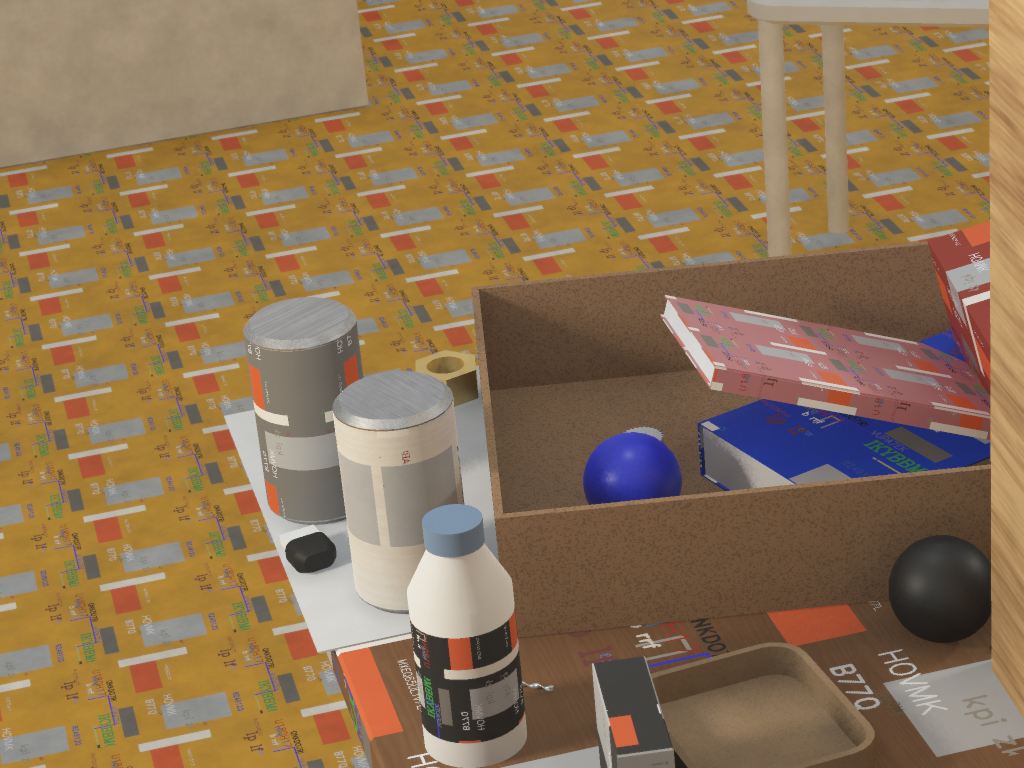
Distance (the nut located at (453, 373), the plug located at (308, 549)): 0.22m.
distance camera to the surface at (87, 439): 3.20m.
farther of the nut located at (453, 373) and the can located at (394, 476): The nut.
